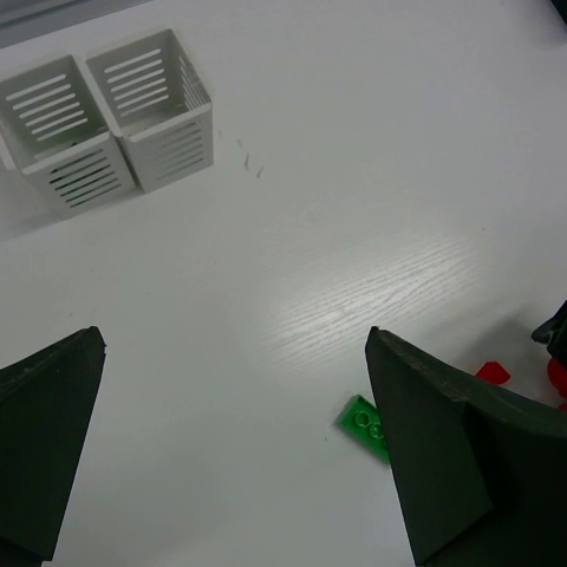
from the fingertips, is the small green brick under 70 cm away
Yes.
